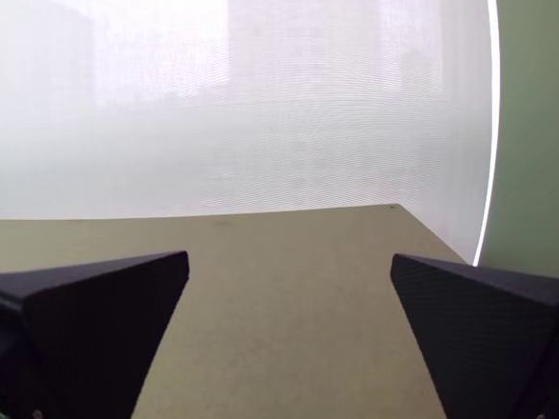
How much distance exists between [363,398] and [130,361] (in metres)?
0.193

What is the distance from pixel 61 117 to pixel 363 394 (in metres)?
0.654

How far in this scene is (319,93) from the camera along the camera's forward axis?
550mm

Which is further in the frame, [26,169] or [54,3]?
[26,169]

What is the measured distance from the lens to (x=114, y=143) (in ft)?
1.789

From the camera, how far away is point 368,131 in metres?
0.581

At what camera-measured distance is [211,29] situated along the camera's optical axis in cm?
49.6

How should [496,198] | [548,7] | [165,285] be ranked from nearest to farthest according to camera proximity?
[165,285] < [548,7] < [496,198]

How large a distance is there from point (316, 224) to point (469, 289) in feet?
1.466

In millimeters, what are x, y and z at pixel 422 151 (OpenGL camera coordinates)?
(286, 112, -604)

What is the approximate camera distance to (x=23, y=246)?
437 mm

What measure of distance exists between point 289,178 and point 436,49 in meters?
0.392

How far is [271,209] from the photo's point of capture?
61.1cm

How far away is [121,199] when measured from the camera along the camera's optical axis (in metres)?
0.580

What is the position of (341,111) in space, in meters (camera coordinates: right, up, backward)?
(0.112, 0.175, -0.565)

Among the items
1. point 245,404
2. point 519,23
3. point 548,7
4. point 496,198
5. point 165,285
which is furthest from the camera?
point 496,198

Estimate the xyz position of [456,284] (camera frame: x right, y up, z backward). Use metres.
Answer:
(0.043, -0.019, -0.070)

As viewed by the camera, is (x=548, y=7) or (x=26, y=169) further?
(x=26, y=169)

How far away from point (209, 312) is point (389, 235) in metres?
0.275

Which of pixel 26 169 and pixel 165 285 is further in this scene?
pixel 26 169

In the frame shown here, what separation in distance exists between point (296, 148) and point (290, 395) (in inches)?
17.40

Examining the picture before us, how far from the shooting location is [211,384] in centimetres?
22.6

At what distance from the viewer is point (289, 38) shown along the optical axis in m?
0.514
